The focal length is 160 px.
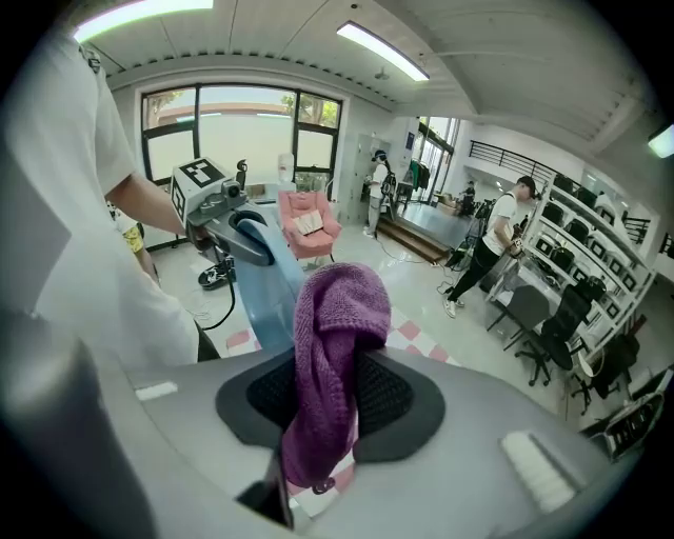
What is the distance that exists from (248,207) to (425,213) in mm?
5223

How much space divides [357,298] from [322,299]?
2.2 centimetres

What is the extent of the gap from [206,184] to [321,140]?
3578 mm

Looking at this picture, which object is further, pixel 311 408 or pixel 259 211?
pixel 259 211

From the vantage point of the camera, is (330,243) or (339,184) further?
(339,184)

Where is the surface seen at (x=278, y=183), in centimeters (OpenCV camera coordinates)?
(-90.3, -135.2, 241.0)

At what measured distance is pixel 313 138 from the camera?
8.785 ft

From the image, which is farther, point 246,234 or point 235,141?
point 235,141

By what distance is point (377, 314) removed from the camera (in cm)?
9.8

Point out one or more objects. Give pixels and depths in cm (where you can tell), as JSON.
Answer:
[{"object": "cloth", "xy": [332, 367], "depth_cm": 8.6}, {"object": "plate", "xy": [269, 283]}]

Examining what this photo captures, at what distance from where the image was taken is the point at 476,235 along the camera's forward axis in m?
1.233

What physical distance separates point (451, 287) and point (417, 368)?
2.338 metres

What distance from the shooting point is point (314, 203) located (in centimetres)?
201.8

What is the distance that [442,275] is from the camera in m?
2.215

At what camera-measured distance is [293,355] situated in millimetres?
83

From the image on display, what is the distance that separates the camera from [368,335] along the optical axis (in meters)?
0.092

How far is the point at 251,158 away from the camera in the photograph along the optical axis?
2.348 metres

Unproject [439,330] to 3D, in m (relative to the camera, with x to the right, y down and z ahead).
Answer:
(1.105, 0.675, 1.404)
